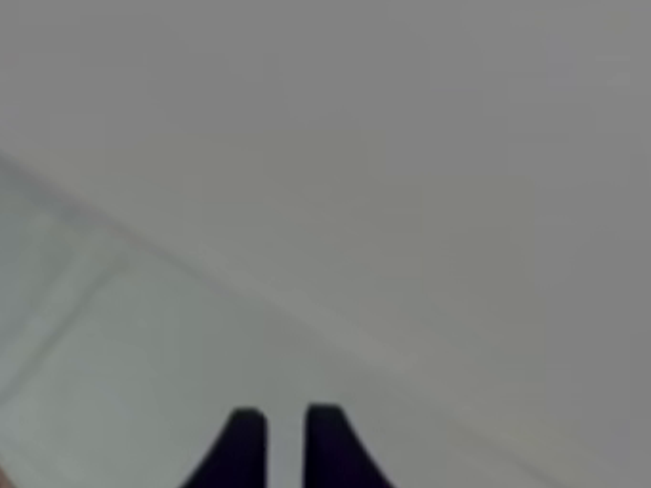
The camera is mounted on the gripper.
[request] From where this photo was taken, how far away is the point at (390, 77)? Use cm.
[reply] 43.5 cm
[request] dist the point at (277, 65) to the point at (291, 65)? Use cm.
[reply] 1.0 cm
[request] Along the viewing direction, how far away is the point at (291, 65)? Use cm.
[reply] 45.4 cm
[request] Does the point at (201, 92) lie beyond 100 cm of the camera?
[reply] no
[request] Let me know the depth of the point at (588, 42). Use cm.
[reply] 37.5 cm
